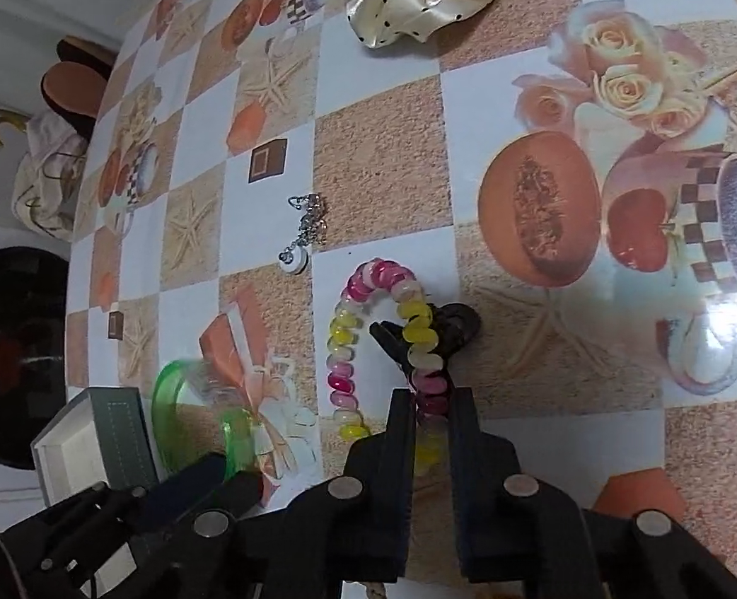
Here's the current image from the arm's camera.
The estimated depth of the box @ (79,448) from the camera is 310 mm.
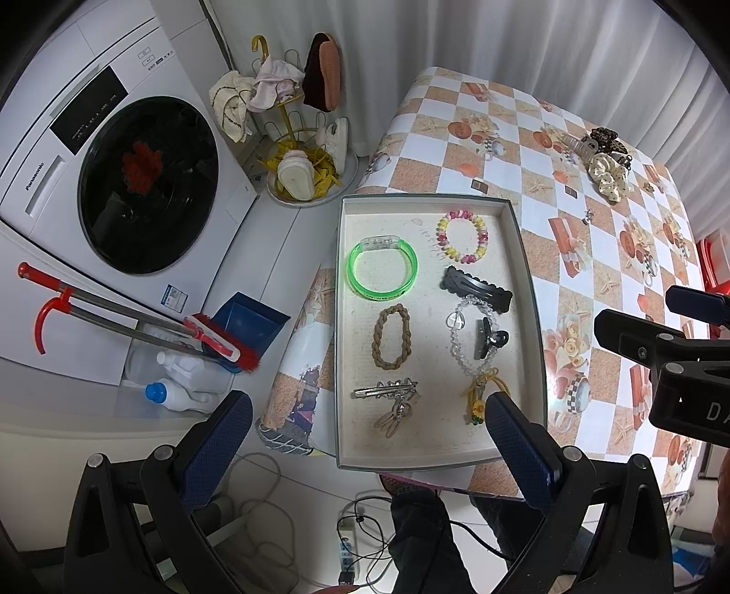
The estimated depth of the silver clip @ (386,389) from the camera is 275 mm.
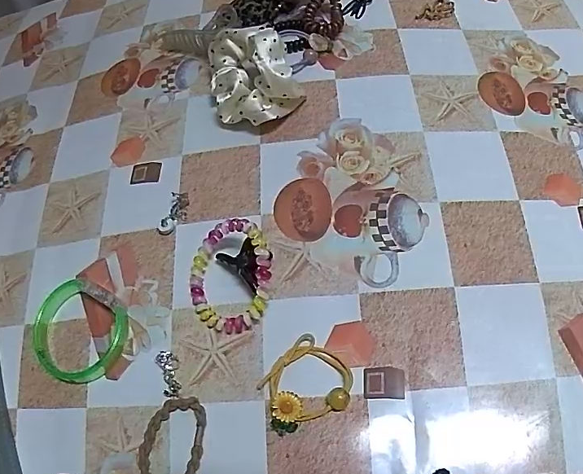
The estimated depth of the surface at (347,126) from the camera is 391 mm.
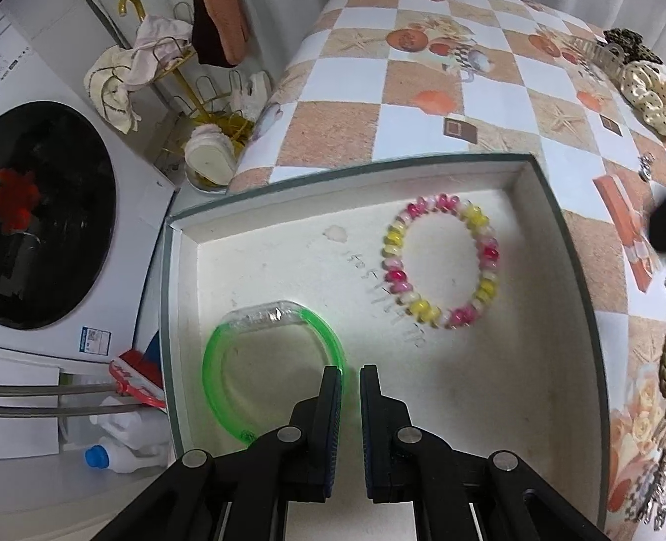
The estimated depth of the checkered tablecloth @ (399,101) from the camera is 201 mm.
